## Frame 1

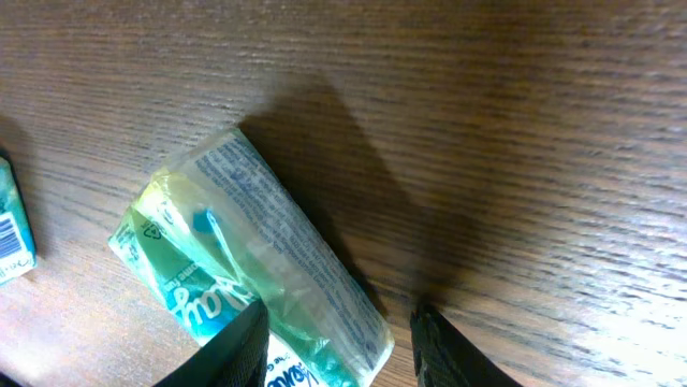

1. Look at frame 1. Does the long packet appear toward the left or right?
Left
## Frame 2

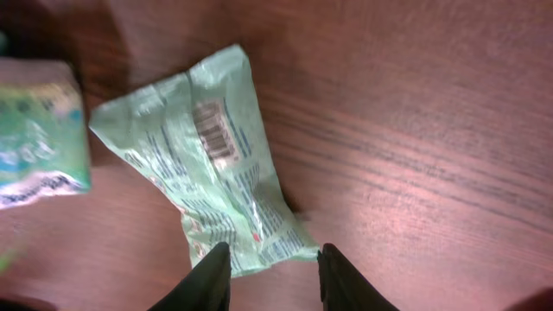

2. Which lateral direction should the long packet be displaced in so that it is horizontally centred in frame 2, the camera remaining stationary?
Right
